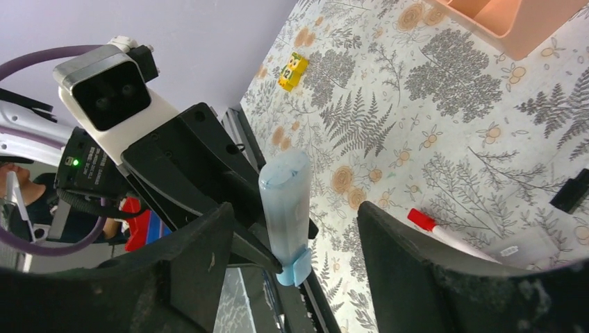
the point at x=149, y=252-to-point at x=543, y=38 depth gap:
18.2 cm
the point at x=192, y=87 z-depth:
78.5 cm
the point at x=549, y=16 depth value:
25.0 cm
